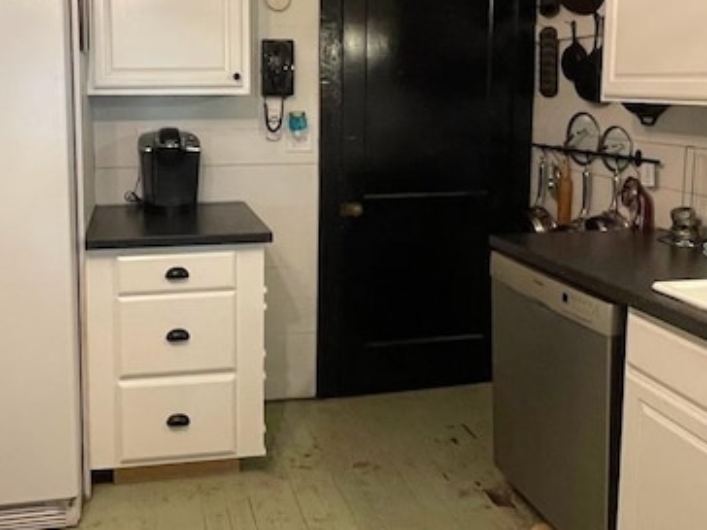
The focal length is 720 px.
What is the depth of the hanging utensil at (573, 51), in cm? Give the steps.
Opposite edges: (576, 22), (562, 74)
True size ≈ 21.7 cm
Size in pixels = √((576 - 562)² + (74 - 22)²) = 54 px
Depth = focal length · true size / size in pixels = 720 · 21.7 / 54 = 289.3 cm
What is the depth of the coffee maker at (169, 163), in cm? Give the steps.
Opposite edges: (169, 126), (169, 211)
True size ≈ 33.2 cm
Size in pixels = 211 - 126 = 85 px
Depth = focal length · true size / size in pixels = 720 · 33.2 / 85 = 281.2 cm
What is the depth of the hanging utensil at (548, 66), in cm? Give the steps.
Opposite edges: (548, 25), (547, 98)
True size ≈ 31.5 cm
Size in pixels = √((548 - 547)² + (98 - 25)²) = 73 px
Depth = focal length · true size / size in pixels = 720 · 31.5 / 73 = 310.7 cm
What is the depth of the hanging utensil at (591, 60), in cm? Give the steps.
Opposite edges: (595, 14), (592, 104)
True size ≈ 34.9 cm
Size in pixels = √((595 - 592)² + (104 - 14)²) = 90 px
Depth = focal length · true size / size in pixels = 720 · 34.9 / 90 = 279.2 cm
